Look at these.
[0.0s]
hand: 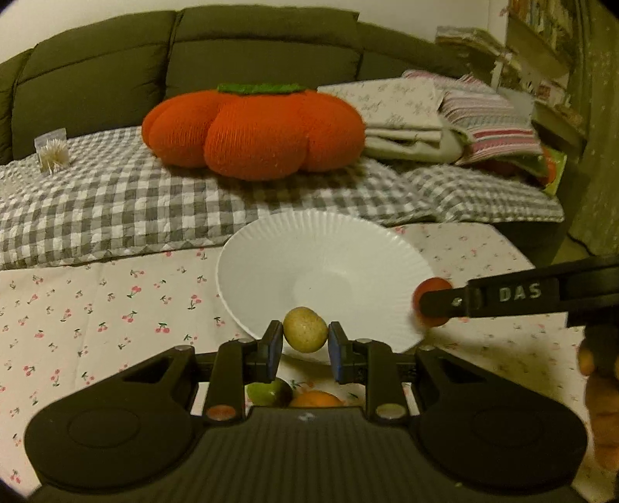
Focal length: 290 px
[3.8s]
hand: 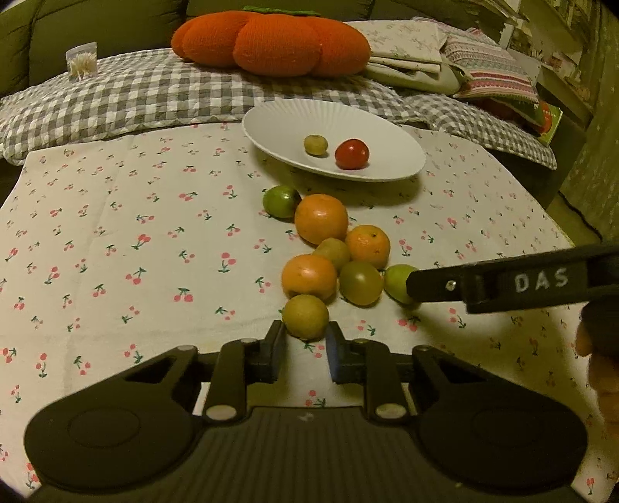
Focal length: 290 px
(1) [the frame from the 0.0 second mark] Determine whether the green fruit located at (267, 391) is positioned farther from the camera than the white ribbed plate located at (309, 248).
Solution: no
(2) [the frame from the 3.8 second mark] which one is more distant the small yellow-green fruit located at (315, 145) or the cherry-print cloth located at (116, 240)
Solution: That's the small yellow-green fruit.
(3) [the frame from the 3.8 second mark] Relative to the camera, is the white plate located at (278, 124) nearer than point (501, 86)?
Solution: yes
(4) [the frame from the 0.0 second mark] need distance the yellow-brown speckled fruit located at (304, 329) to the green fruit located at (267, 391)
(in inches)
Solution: It comes to 2.9 inches.
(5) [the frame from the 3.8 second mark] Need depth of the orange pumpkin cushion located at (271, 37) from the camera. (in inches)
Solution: I'd estimate 12.0 inches.
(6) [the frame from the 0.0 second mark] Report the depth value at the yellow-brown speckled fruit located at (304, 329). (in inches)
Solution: 5.3 inches from the camera.
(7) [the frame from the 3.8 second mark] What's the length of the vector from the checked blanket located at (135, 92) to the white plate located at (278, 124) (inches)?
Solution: It comes to 8.6 inches.
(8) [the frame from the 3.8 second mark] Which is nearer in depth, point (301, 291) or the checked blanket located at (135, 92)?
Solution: Point (301, 291), I think.
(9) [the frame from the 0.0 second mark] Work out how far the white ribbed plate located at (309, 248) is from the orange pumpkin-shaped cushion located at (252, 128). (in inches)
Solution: Approximately 6.1 inches.
